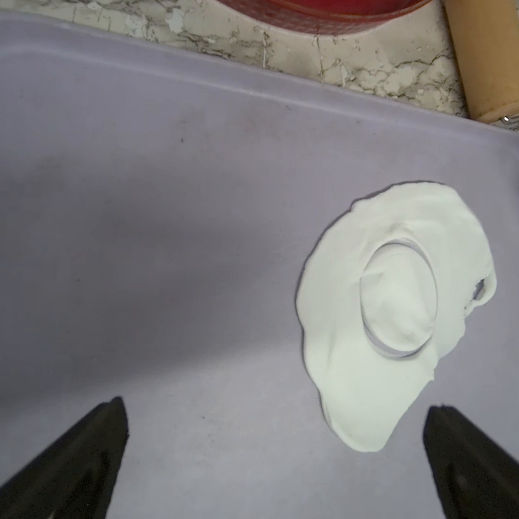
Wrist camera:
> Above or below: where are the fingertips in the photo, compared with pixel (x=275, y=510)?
Above.
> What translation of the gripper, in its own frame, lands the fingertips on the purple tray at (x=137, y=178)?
6.7 cm to the left, then 4.1 cm up, then 9.1 cm forward.
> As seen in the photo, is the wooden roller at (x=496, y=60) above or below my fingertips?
Above.
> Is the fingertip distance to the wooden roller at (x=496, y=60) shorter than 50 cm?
Yes.
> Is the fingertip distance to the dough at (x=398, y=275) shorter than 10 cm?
No.
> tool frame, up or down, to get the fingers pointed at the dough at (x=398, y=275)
Down.
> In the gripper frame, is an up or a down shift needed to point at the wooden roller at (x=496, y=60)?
Up.
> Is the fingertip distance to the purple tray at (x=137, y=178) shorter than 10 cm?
No.
